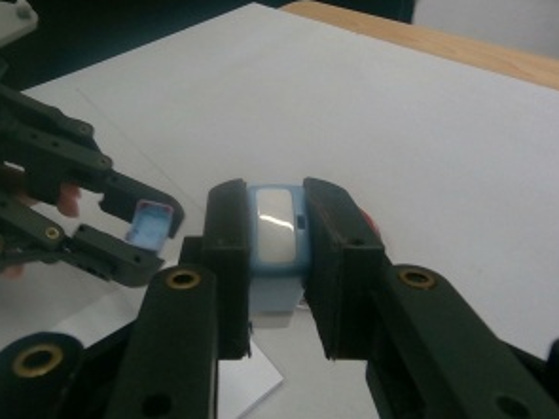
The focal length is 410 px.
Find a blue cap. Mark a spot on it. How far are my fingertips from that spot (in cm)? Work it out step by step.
Where the fingertips would meet: at (270, 215), depth ≈ 11.2 cm
Blue cap: at (152, 222), depth ≈ 19.1 cm
Ahead = object depth - fingertip depth = 19.1 - 11.2 = 7.9 cm
Right of the fingertips ≈ -4.8 cm
Down from the fingertips ≈ 0.8 cm
Total distance = √(ahead² + right² + down²) = √(7.9² + (-4.8)² + 0.8²) = 9.3 cm
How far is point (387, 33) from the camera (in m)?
0.51
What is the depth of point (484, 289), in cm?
21.6
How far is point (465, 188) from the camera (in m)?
0.27
